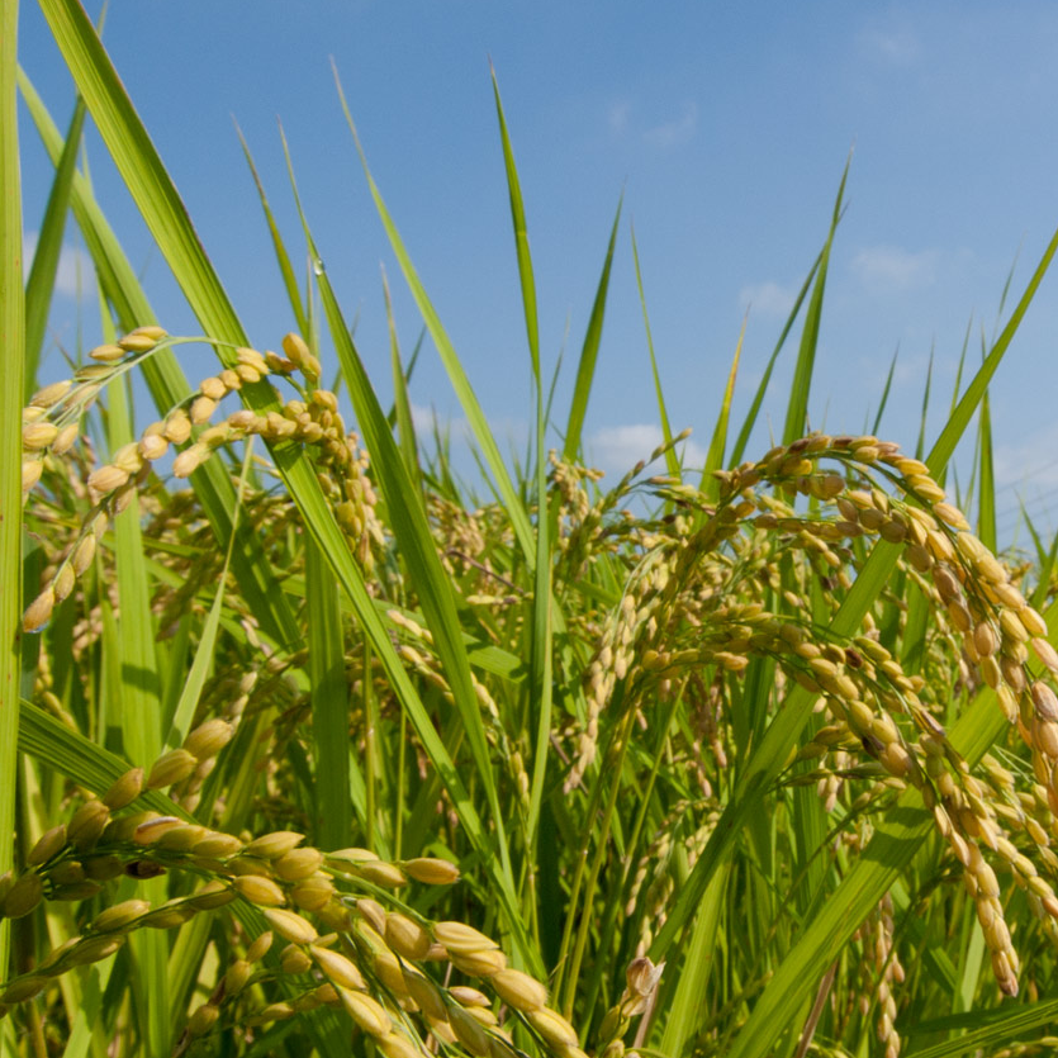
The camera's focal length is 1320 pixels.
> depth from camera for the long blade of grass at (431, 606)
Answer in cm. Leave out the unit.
42.0
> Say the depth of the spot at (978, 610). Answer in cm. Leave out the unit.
33.7
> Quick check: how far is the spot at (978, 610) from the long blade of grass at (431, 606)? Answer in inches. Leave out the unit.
7.0
